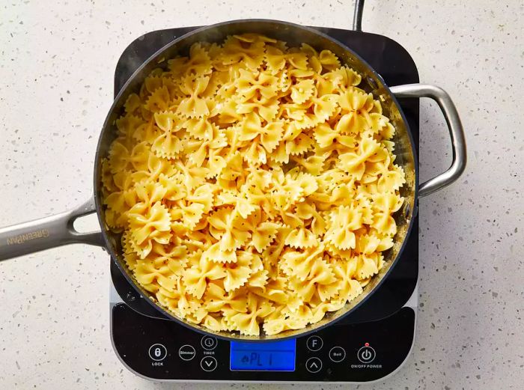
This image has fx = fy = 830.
From the camera, how far is the induction cooktop in inches?
31.2 inches.
i need the depth for the pan interior
Report lengths in inches.
30.4 inches.
Would you say the blue lcd display sits under 10 inches away from the camera?
Nope.
Which is nearer to the camera, would you say: the spot at pixel column 504, row 0 or the skillet handle at column 451, row 127?
The skillet handle at column 451, row 127.
I need the actual distance from the blue lcd display at column 263, row 356 to the induction cooktop at column 299, row 356, not the on-screen one. Report lengths in inches.
1.4 inches.
